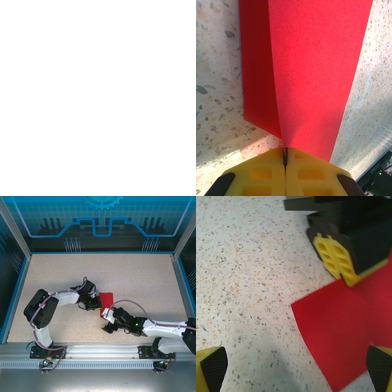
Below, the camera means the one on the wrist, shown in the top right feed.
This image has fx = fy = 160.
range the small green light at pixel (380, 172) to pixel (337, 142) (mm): 281
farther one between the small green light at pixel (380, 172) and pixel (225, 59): small green light at pixel (380, 172)
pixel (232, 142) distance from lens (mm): 87
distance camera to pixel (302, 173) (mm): 70
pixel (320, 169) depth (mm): 68
